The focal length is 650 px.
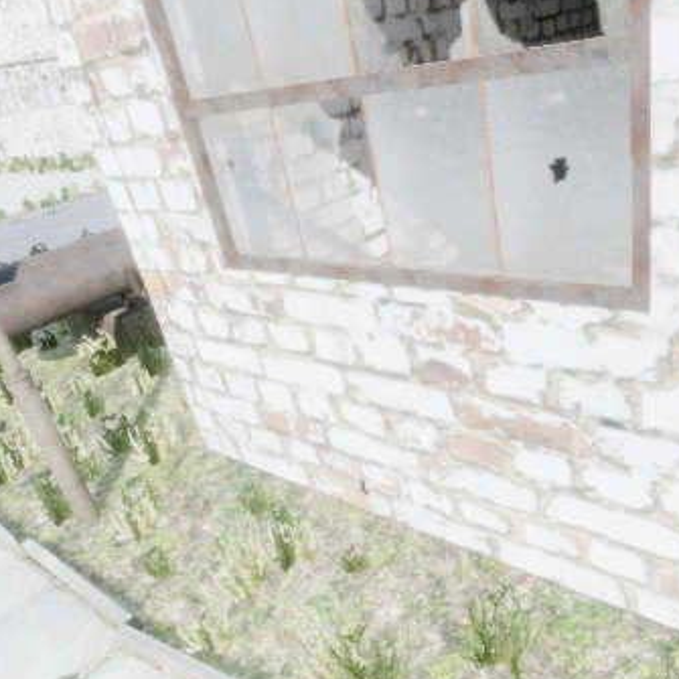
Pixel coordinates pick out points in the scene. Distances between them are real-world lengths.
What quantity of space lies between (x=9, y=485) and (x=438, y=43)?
20.3 ft

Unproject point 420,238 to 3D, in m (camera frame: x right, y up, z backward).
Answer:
(0.96, 1.13, -7.38)

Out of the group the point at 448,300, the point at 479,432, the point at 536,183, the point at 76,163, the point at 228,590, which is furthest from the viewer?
the point at 76,163

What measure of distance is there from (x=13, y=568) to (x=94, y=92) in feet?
11.4

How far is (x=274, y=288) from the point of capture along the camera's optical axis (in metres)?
4.26

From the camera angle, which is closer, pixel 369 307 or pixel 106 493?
pixel 369 307

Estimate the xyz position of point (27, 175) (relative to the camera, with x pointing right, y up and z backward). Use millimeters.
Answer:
(-15272, 8034, -35075)

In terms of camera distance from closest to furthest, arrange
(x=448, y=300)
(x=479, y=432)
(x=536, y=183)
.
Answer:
(x=448, y=300)
(x=479, y=432)
(x=536, y=183)

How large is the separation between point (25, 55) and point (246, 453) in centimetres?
3739

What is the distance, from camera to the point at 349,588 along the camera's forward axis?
4001 mm

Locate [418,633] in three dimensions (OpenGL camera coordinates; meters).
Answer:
(0.46, -1.68, -3.55)

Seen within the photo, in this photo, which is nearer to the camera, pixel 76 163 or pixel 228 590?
pixel 228 590

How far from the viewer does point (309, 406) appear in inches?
180

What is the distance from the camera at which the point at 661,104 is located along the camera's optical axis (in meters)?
2.23

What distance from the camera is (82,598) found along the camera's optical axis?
4.53 metres

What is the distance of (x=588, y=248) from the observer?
754 centimetres

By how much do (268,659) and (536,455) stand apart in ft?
6.29

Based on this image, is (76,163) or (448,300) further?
(76,163)

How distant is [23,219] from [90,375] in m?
15.1

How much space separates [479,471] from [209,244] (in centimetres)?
234

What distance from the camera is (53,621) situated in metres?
4.37

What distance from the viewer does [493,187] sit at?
27.3 ft

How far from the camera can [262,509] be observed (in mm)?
4928
